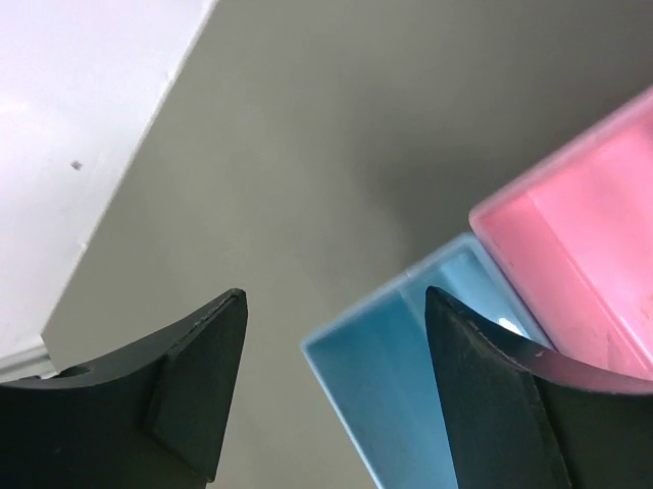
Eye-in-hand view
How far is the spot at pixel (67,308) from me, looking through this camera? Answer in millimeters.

410

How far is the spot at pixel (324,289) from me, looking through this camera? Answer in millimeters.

218

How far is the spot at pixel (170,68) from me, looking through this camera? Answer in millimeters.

258

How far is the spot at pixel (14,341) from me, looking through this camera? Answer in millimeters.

445

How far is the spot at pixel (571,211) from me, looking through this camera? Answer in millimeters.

147

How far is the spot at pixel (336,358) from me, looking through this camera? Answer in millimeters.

143

